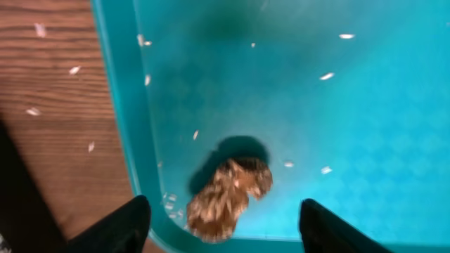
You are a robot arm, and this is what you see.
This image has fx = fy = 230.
please estimate depth for the teal tray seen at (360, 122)
Report lengths in centimeters.
14.2
Estimate how far the teal tray sits to the left or right of the gripper tips. Report lengths in centimeters. Use signs: + is right.
8.5
